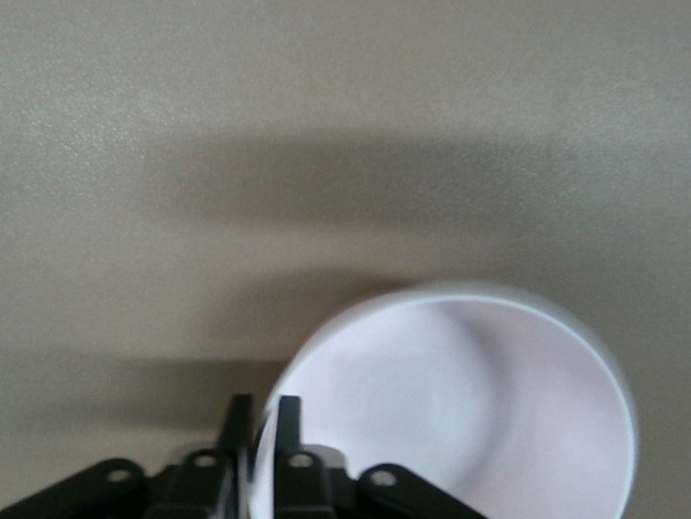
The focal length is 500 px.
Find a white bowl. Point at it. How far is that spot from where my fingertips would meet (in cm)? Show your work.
Where the fingertips would meet: at (264, 444), depth: about 16.4 cm
White bowl: at (472, 385), depth: about 17.1 cm
Ahead = object depth - fingertip depth = 17.1 - 16.4 = 0.7 cm
Right of the fingertips: about 7.2 cm
Down from the fingertips: about -1.8 cm
Total distance = sqrt(ahead^2 + right^2 + down^2) = sqrt(0.7^2 + 7.2^2 + (-1.8)^2) = 7.5 cm
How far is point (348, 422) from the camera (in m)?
0.17
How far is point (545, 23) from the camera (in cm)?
16.9
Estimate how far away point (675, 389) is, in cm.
19.9
